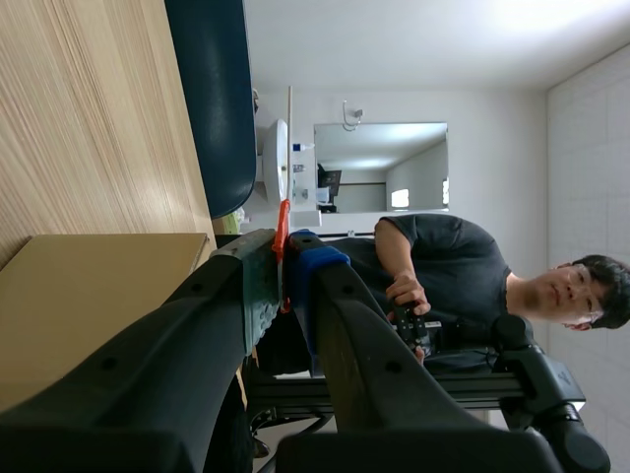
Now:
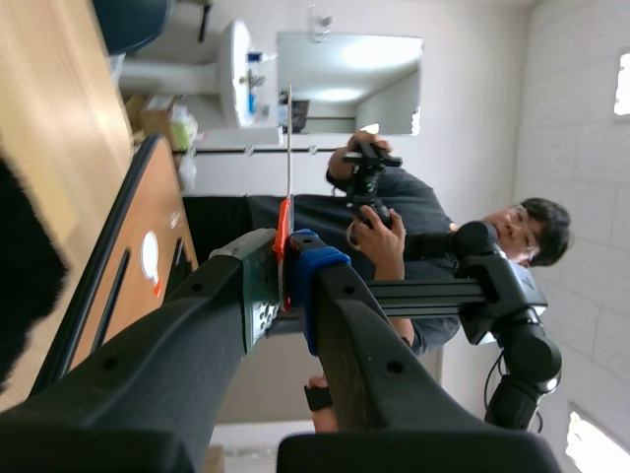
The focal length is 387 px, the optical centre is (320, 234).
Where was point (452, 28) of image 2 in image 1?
[475, 111]
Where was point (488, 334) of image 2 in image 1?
[531, 428]
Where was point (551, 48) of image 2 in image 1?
[572, 126]
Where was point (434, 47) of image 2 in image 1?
[459, 128]
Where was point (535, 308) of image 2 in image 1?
[574, 404]
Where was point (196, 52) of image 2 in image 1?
hidden
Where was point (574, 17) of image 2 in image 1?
[590, 99]
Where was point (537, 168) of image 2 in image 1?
[571, 238]
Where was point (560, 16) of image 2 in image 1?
[577, 98]
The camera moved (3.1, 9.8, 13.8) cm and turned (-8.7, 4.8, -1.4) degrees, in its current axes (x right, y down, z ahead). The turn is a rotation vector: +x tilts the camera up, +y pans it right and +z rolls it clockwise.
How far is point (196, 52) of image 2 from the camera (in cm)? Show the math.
Match in image 1: hidden, so can't triangulate
Depth by eye ≈ 223.6 cm
